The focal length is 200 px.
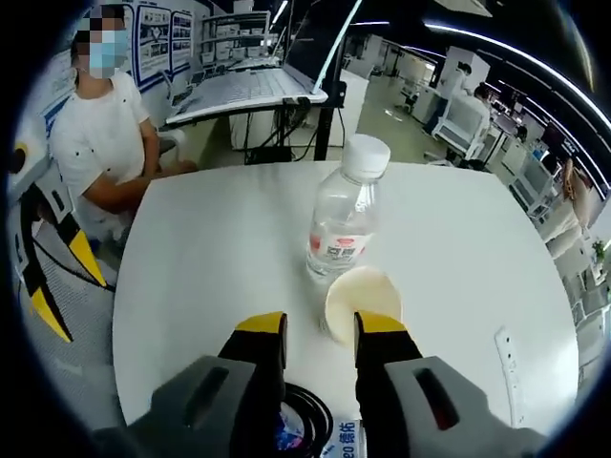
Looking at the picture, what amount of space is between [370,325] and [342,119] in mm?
1952

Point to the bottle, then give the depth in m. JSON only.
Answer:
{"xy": [345, 223], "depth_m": 0.150}

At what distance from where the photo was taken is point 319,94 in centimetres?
27.3

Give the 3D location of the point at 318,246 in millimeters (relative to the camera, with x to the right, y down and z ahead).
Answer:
(3, 21, 178)

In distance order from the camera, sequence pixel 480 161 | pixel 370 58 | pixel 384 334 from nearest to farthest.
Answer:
pixel 384 334
pixel 480 161
pixel 370 58

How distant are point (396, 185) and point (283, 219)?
0.827 ft

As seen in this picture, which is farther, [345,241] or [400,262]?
[400,262]

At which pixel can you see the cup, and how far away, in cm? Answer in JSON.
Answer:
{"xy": [363, 291], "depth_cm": 17.3}

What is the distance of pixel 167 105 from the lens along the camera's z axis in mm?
2051

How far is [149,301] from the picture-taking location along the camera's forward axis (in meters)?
0.182

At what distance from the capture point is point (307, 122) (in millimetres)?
2011

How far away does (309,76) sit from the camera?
0.906ft

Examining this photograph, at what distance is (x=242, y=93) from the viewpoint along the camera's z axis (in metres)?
0.272

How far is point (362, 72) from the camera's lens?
1915 millimetres

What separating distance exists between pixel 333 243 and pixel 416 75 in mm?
4878

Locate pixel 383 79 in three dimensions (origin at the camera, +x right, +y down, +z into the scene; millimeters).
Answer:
(1623, -3385, 3698)

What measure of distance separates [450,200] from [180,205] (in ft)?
1.838

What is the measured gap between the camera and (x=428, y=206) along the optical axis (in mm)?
368

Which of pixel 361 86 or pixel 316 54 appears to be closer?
pixel 316 54

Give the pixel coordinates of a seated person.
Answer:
[106, 142]
